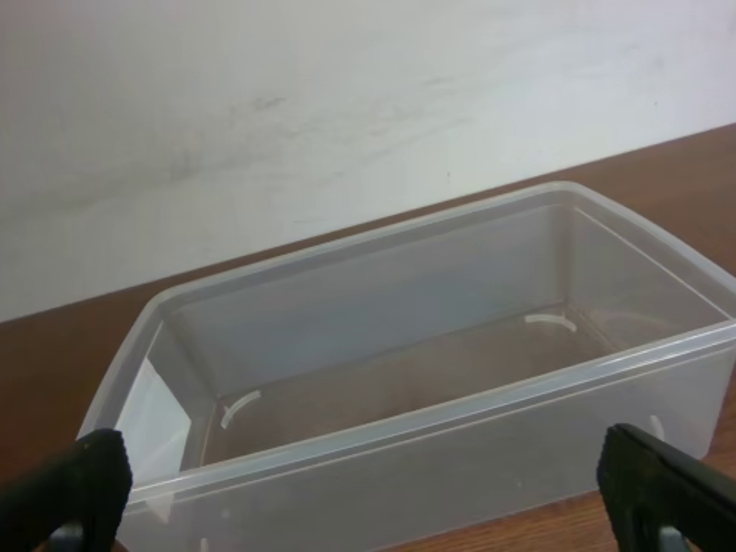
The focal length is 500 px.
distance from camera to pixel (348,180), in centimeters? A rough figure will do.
61
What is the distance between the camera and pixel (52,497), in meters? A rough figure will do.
0.07
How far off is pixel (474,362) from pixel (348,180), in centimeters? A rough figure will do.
32
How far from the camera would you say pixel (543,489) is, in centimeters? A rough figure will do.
25
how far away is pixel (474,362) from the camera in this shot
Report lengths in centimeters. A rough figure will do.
37
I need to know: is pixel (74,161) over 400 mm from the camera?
yes
